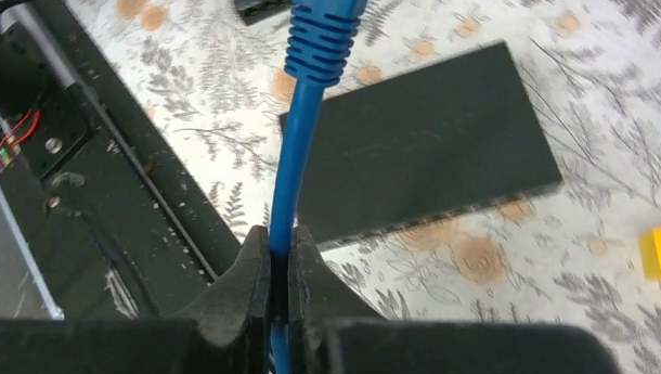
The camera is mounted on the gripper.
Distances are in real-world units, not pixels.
straight-line distance the spot at pixel x=590, y=166 to the spot at pixel x=155, y=30	37.2 cm
the spot at pixel x=419, y=316 depth (from camera)	29.9 cm
distance the spot at pixel x=659, y=43 to the spot at pixel x=391, y=66	16.4 cm
nearest pick (the spot at pixel x=391, y=66, the spot at pixel x=155, y=30)	the spot at pixel x=391, y=66
closest to lens, the spot at pixel x=346, y=89 or the spot at pixel x=567, y=307	the spot at pixel x=567, y=307
the spot at pixel x=590, y=166 observed depth	29.8 cm
the spot at pixel x=659, y=43 distance to camera	30.7 cm
